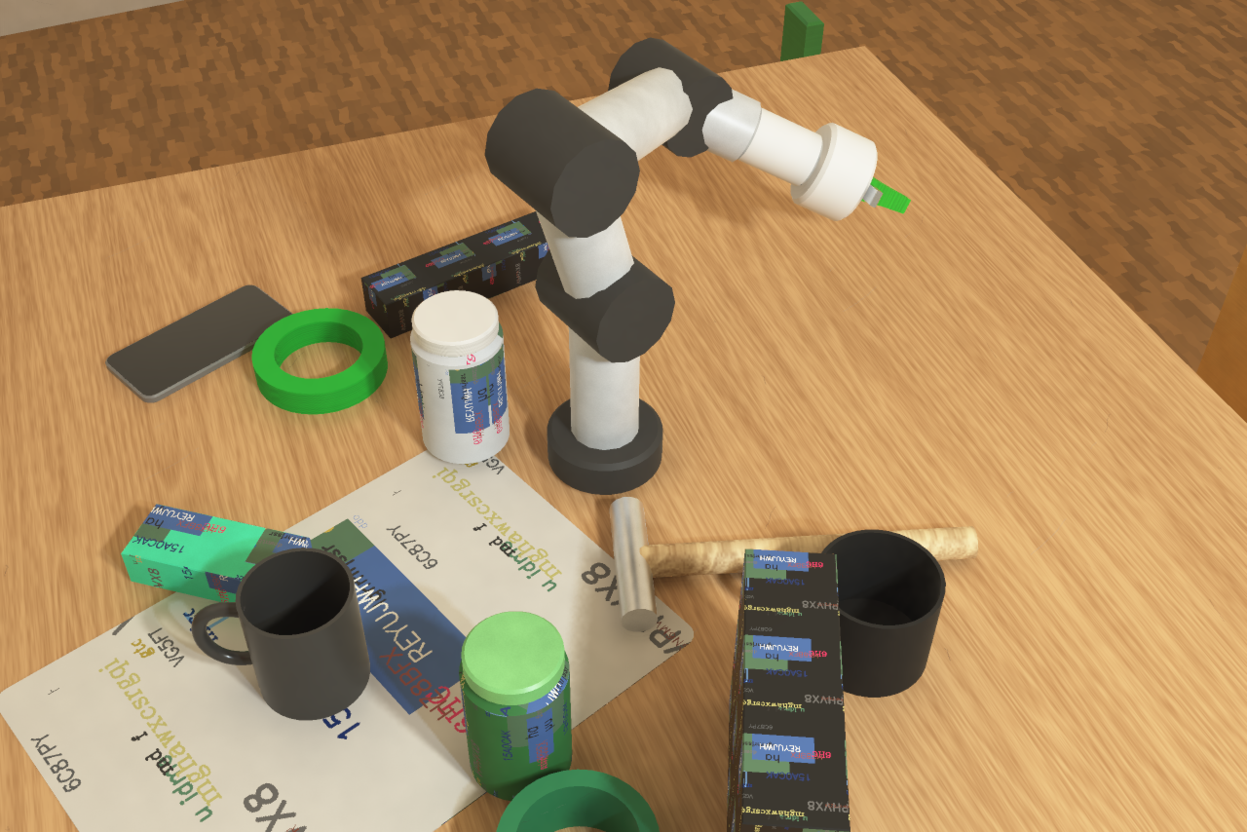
closer: the phone at (196, 344) or the mug at (292, 606) ... The mug.
distance camera to the box at (200, 551) ... 101.4 centimeters.
the jar at (460, 376) camera distance ... 105.5 centimeters.
lens-to-point at (184, 575) distance ... 101.0 centimeters.
est. distance the point at (184, 575) to the jar at (460, 376) ... 24.9 centimeters.
Euclidean the mug at (292, 606)–the phone at (196, 344) ... 34.9 centimeters.
the point at (938, 687) distance to camera ... 97.3 centimeters.
depth to the point at (988, 312) ... 127.8 centimeters.
